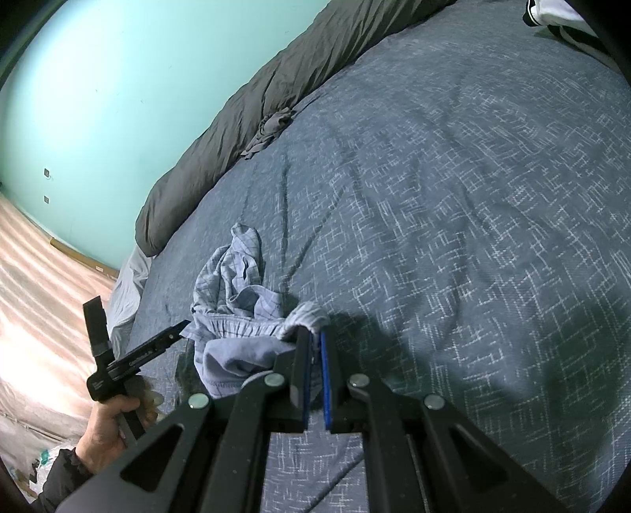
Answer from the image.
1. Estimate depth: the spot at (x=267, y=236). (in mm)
approximately 322 mm
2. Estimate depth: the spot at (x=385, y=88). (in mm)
approximately 303 mm
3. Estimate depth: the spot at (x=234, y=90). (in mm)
approximately 790 mm
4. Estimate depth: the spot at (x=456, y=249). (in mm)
approximately 138 mm
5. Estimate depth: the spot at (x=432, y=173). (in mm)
approximately 174 mm
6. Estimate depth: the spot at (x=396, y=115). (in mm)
approximately 244 mm
